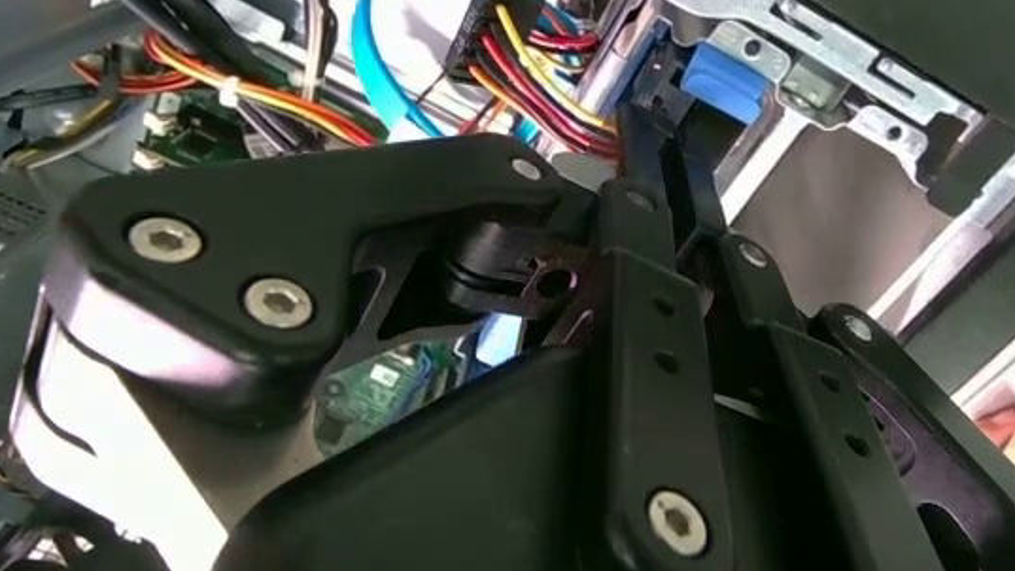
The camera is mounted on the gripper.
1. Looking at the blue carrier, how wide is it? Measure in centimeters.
Roughly 1.1 centimeters
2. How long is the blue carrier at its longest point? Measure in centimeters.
Roughly 1.7 centimeters
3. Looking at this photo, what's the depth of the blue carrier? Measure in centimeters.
Roughly 15.3 centimeters
